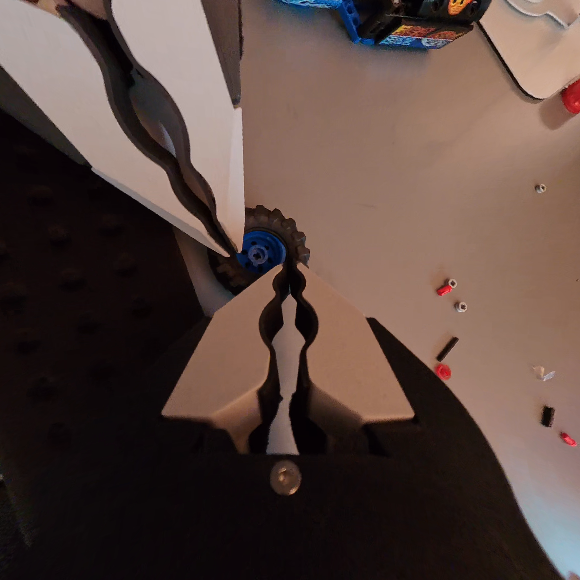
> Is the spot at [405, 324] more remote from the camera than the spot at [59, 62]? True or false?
True
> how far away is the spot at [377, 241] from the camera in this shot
Roughly 196 mm
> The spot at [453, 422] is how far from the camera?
Roughly 62 mm
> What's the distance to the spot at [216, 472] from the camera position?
Roughly 49 mm
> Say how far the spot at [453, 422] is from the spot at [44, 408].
Roughly 158 mm
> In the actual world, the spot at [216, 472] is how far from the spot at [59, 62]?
Roughly 119 mm
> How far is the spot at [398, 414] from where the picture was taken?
Roughly 64 mm
